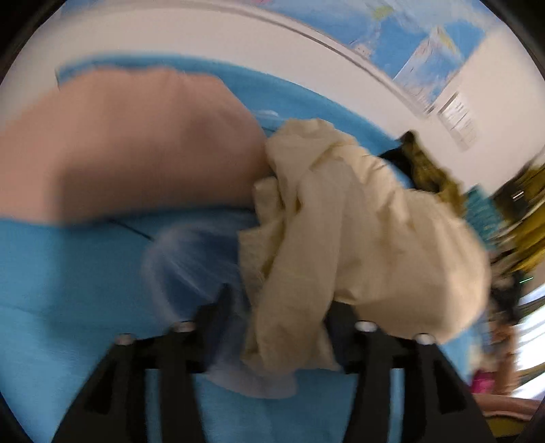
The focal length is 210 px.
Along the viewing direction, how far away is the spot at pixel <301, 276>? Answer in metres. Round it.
0.10 m from the camera.
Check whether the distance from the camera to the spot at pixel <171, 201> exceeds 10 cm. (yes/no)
yes
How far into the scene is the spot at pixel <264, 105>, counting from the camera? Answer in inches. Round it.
Maybe 12 in.
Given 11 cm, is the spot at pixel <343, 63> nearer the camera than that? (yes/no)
no
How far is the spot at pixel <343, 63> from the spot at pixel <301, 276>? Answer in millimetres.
Best guess: 362 mm.
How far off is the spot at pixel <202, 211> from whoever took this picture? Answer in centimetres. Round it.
Roughly 17 cm.
